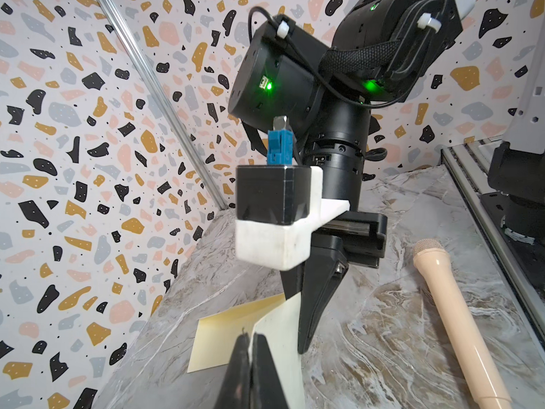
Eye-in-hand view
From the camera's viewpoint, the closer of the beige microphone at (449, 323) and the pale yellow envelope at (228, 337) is the beige microphone.
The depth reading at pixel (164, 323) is 21.4 inches.
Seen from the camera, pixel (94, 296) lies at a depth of 19.7 inches.
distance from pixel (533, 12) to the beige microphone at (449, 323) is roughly 23.1 inches
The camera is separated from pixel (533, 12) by 20.2 inches.
